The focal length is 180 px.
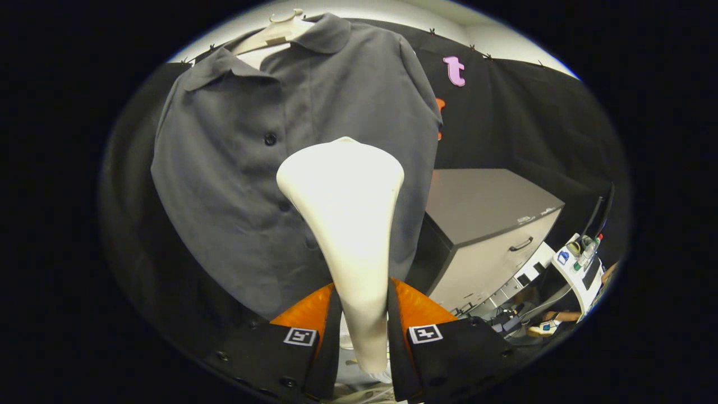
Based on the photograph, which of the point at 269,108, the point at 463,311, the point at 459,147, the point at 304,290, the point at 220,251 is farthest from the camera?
the point at 459,147

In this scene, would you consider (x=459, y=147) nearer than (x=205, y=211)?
No

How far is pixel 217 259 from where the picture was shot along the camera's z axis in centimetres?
24.2

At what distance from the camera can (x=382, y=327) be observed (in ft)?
0.377

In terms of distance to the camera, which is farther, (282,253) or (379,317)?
(282,253)

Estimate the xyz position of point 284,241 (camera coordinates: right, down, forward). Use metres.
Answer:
(-0.127, 0.059, 0.271)

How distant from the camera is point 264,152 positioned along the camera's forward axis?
20.8 cm

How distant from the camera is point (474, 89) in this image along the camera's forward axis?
85.1cm

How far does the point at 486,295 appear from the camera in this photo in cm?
63.8

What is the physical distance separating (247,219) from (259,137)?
0.454ft

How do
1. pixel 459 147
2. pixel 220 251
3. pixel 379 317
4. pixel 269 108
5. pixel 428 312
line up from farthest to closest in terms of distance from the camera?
pixel 459 147, pixel 220 251, pixel 269 108, pixel 379 317, pixel 428 312

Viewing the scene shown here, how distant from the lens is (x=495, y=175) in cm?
53.2

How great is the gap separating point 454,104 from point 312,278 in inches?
51.96

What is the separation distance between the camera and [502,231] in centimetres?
28.2

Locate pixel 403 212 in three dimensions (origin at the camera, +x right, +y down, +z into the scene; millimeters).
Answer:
(66, 6, 299)

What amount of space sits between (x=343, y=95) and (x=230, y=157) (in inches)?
7.26

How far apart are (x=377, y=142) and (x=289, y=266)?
27.5cm

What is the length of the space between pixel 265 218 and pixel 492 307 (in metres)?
1.344

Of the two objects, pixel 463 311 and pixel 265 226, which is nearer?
pixel 265 226

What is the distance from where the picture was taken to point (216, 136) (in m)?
0.175

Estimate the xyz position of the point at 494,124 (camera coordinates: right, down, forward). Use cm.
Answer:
(105.5, -78.5, 103.7)

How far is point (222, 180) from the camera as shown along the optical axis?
20.4 cm

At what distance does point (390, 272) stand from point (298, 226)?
0.208 m
